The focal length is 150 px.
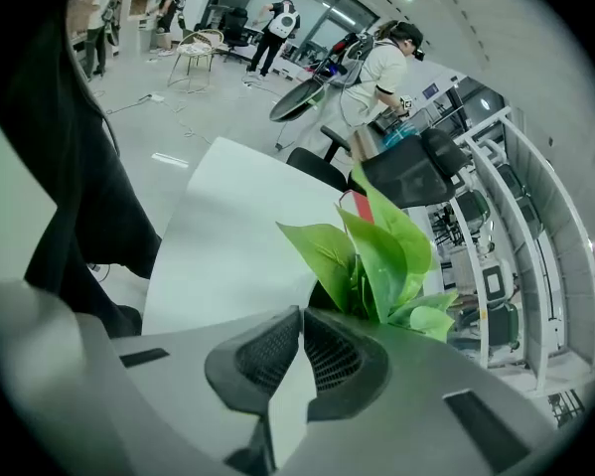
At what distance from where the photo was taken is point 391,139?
310.7 centimetres

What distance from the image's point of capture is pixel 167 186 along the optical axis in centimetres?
85.2

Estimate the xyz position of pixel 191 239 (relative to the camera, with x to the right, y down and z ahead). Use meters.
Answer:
(-0.154, 0.004, 0.192)

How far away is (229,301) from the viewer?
194 millimetres

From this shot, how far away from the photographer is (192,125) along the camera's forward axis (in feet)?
3.499

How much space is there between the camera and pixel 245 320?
19.5 cm

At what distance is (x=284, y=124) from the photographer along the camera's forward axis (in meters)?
1.735

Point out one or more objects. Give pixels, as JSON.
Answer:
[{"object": "leaves", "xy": [378, 246]}]

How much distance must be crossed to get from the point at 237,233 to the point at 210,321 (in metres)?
0.136

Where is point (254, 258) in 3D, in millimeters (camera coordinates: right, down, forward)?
(-68, 33, 232)

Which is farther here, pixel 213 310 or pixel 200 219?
pixel 200 219

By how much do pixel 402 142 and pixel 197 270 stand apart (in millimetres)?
1145

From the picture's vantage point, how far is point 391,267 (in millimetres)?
103

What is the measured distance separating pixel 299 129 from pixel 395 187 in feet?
5.943

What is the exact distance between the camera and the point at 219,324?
176mm

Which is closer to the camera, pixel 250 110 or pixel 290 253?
pixel 290 253

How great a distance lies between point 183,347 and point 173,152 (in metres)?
1.441

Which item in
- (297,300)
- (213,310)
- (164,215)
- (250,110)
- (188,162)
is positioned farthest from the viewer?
(250,110)
